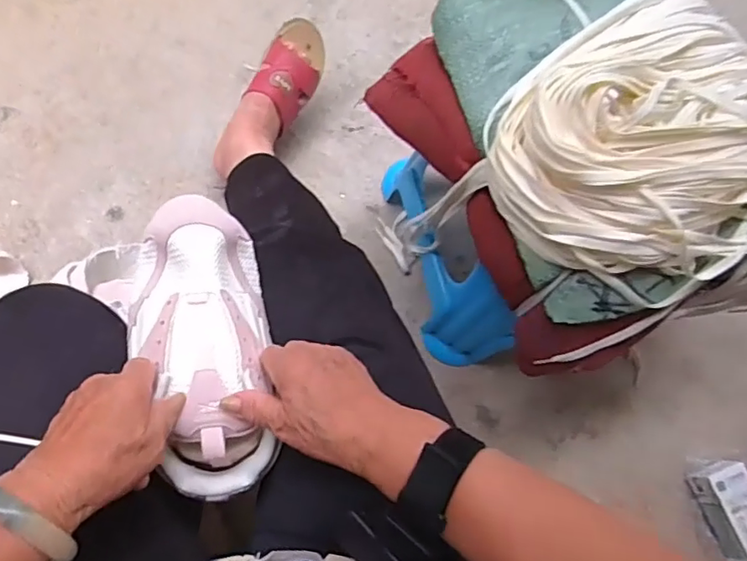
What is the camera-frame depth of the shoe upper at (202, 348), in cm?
43.5
